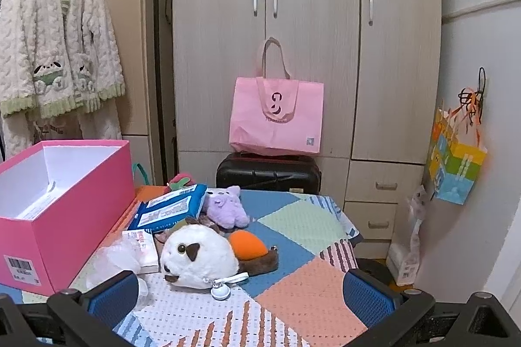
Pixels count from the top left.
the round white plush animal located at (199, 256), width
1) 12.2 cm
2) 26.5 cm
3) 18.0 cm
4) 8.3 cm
4
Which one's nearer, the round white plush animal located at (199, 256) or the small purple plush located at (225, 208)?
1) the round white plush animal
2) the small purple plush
1
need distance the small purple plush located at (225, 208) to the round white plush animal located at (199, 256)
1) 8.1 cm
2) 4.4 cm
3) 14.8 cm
3
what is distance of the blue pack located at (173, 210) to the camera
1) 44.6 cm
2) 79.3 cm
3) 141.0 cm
1
